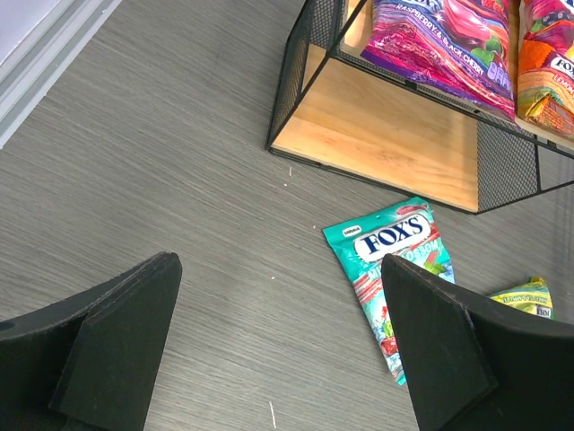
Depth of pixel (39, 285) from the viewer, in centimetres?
28.5

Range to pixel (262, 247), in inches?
14.1

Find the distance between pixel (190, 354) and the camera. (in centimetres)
31.1

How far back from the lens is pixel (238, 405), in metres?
0.313

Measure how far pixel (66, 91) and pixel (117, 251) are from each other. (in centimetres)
16.1

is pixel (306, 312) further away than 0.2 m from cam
yes

